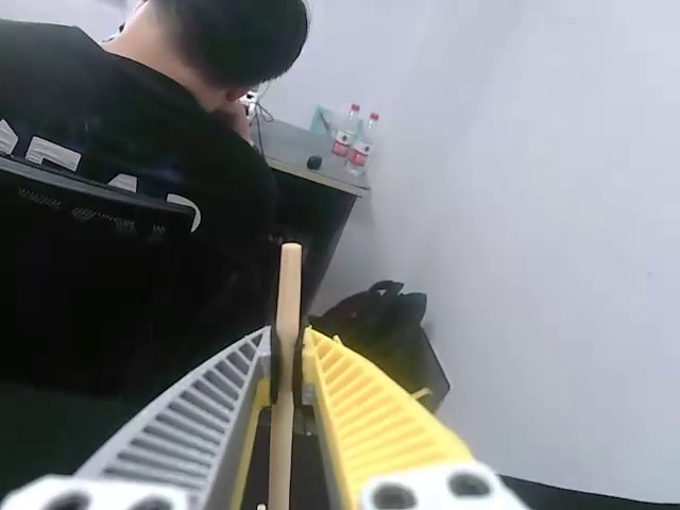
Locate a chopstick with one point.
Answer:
(286, 287)

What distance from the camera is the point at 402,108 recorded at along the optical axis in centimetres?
192.1

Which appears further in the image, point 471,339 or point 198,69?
point 471,339

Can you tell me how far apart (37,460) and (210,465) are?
1.500 ft

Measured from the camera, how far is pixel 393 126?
195.0cm

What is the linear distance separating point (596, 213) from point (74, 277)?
925 millimetres

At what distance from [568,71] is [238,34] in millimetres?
880

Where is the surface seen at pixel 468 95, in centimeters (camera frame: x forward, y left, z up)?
(150.9, -43.6, 47.8)

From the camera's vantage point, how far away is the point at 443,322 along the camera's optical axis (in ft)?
4.338

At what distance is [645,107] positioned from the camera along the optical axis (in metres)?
0.915

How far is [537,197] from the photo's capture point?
111.8 centimetres

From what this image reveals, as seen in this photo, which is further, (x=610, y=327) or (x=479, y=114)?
(x=479, y=114)

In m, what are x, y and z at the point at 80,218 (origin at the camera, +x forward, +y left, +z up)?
(0.592, 0.302, 0.037)

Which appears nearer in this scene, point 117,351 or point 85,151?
point 85,151

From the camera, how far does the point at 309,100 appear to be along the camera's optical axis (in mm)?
1939

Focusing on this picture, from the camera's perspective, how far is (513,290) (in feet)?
3.648

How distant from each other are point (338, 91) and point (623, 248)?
1.329 meters

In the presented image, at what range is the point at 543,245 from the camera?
1062 mm
